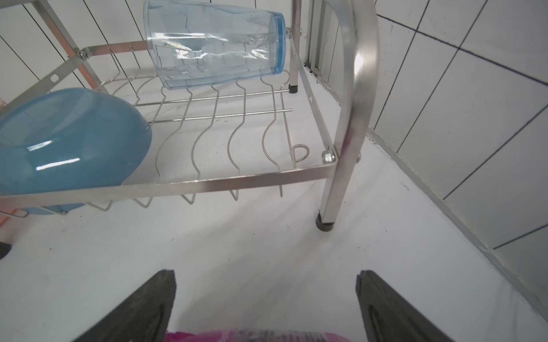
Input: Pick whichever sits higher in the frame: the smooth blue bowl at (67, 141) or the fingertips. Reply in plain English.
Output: The smooth blue bowl at (67, 141) is higher in the frame.
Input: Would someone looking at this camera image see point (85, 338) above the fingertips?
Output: No.
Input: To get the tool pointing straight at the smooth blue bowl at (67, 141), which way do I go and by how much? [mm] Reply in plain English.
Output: The end effector points straight at the smooth blue bowl at (67, 141) after shifting 144 millimeters left and 44 millimeters up.
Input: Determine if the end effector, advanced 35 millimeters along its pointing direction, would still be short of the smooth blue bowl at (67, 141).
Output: yes
